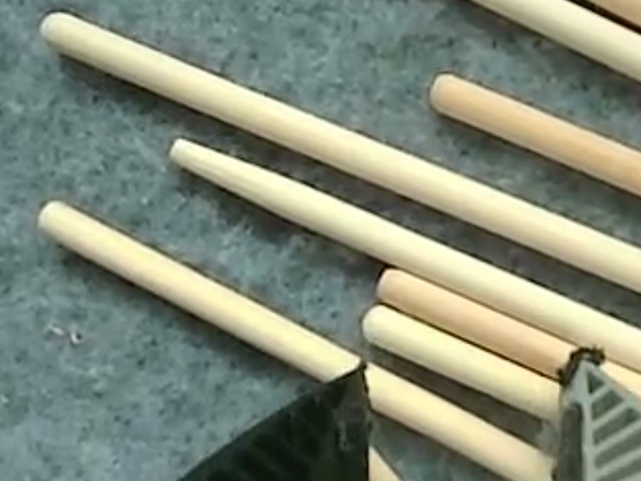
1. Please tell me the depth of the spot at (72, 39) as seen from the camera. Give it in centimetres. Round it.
14 cm
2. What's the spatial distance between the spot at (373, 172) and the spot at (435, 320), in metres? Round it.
0.02 m
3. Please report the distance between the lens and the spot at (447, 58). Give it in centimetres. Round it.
14 cm
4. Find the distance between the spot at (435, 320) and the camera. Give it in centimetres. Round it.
13 cm
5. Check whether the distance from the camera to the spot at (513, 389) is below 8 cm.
No
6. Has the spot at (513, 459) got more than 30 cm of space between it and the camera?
No
